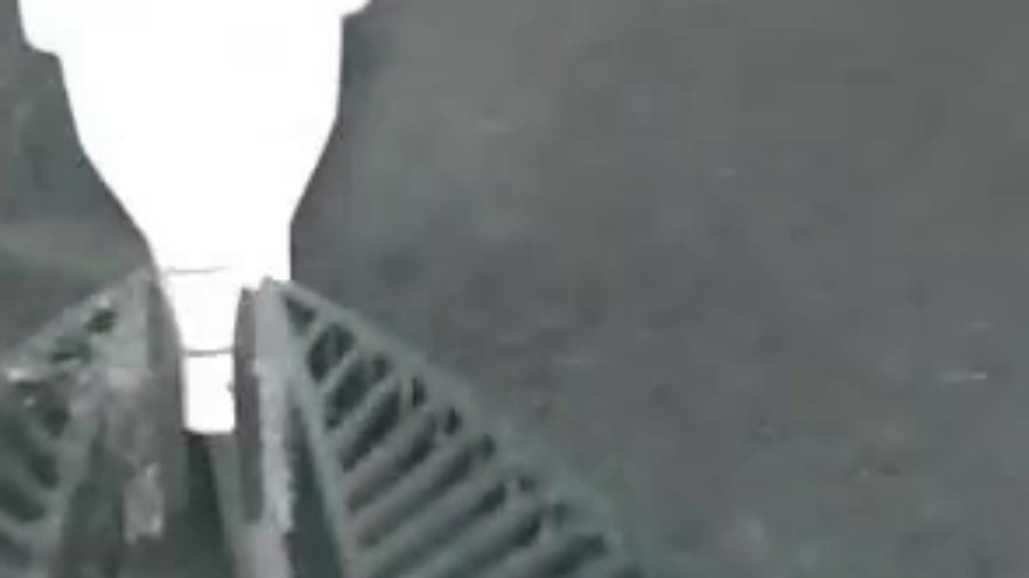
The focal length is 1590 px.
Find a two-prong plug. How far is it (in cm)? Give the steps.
Pixel: (194, 47)
Edge pixels: (74, 120), (360, 13)
Size in pixels = √((360 − 74)² + (120 − 13)²) = 305 px
Actual size ≈ 2.5 cm
Distance = focal length × actual size ÷ size in pixels = 1590 × 2.5 ÷ 305 = 13.0 cm
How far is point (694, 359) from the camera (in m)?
0.14
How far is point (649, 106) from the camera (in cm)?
13.9
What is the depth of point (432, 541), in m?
0.10
